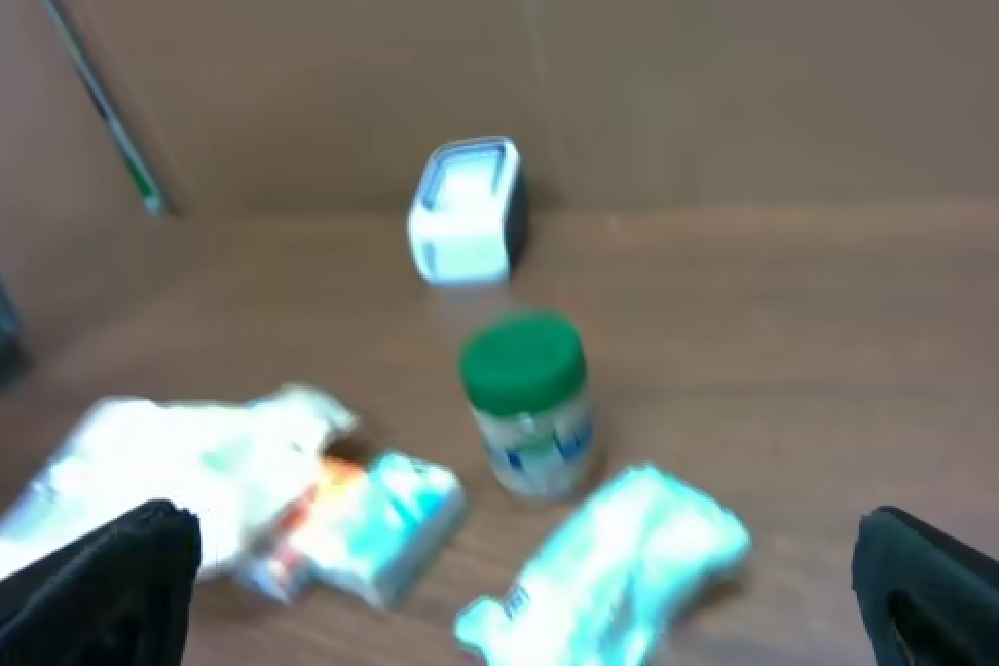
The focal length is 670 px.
Operator: Compute the lateral displacement of the green cap from the center of the fingertips. Measure in cm. Use signs: + is right.
Robot: -0.9
